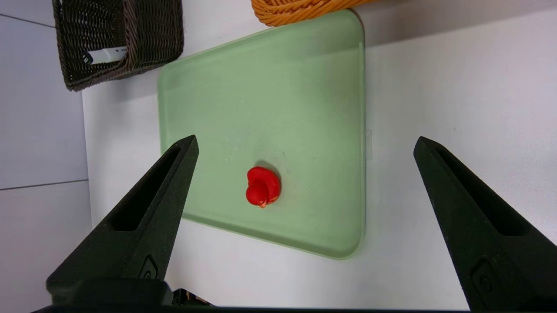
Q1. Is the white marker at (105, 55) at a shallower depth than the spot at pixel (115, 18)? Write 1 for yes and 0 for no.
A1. 1

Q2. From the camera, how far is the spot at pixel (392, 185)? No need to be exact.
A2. Looks like 0.28 m.

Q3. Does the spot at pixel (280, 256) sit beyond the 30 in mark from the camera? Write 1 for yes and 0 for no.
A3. 0

